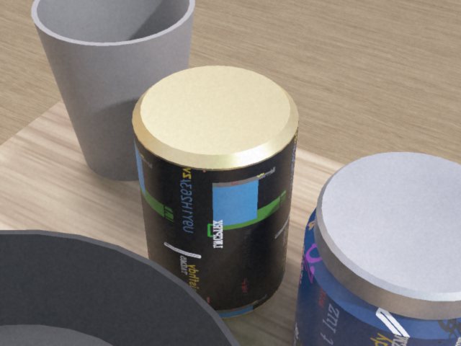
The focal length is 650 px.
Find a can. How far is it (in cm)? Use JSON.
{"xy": [217, 182], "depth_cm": 26.8}
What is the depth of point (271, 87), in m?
0.299
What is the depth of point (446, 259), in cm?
23.9
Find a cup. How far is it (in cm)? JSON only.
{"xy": [112, 68], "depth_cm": 34.4}
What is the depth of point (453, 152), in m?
1.424
